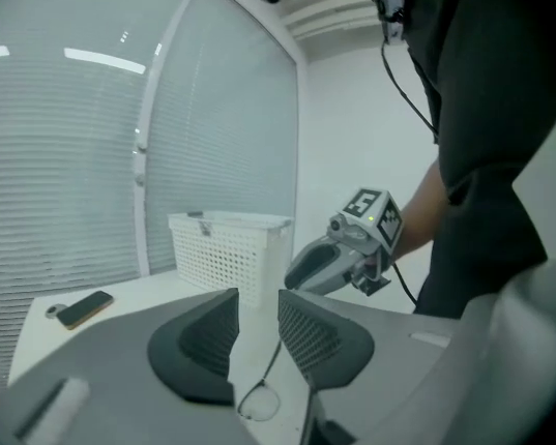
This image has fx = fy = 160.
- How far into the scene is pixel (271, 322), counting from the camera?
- Approx. 325 mm.
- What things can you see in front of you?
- I can see a white basket, a dark phone, a white table, window blinds, a person in dark clothes and another gripper with square black-and-white markers.
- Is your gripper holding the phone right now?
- No, the phone is lying on the table.
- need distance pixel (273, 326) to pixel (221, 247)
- Approx. 221 mm.
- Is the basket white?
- Yes, it's white.
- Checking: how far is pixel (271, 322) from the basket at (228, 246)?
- Approx. 203 mm.
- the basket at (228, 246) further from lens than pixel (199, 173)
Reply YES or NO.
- NO.
